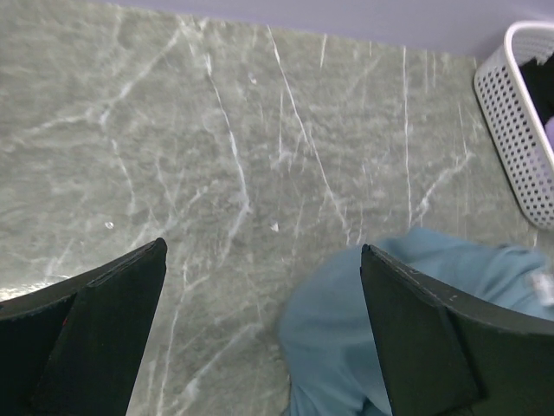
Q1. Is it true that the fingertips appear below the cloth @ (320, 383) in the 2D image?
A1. No.

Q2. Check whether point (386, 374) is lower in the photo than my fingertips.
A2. Yes.

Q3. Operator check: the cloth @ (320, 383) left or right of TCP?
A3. Right.

